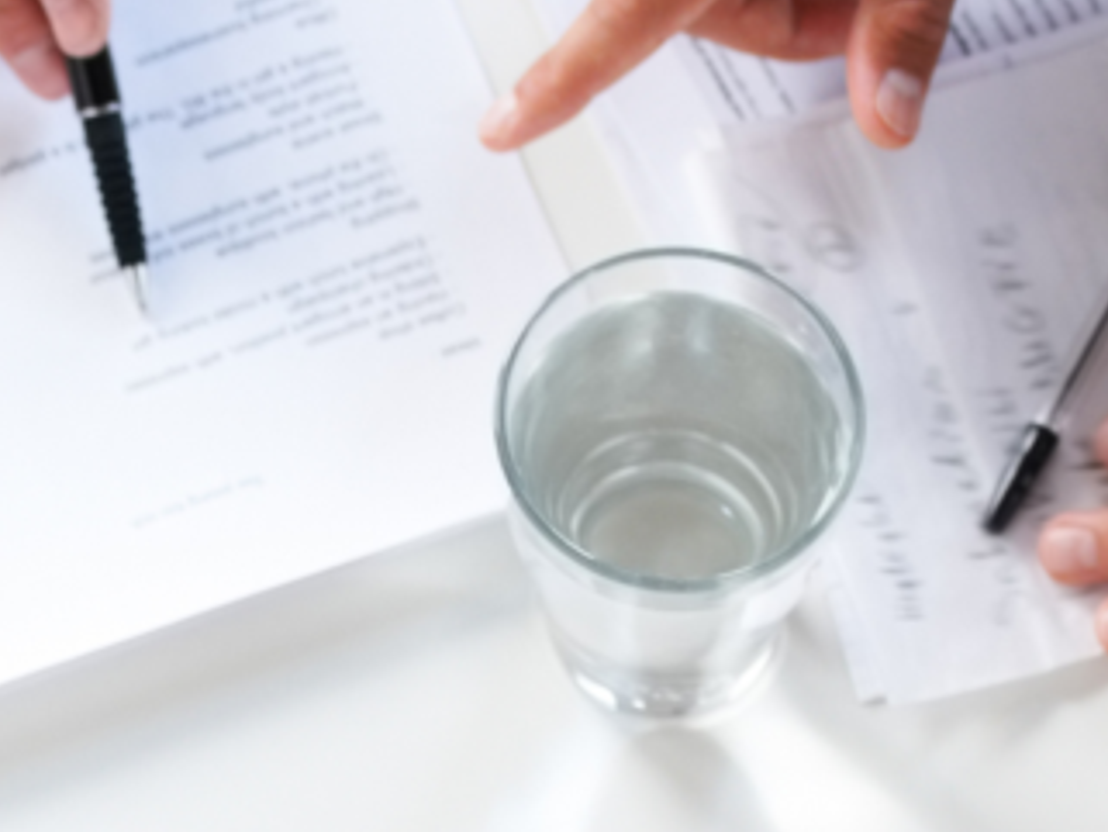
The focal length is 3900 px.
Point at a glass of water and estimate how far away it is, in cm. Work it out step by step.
Position in the image: (674, 474)
Opposite edges: (657, 719), (688, 246)
Span in pixels = sqrt((688 - 657)^2 + (719 - 246)^2) = 474 px
True span ≈ 11.7 cm
Depth = focal length * true span / span in pixels = 3900 * 11.7 / 474 = 96.3 cm
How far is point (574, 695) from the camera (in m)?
0.978
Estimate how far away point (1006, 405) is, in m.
0.992
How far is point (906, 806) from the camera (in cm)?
96.9
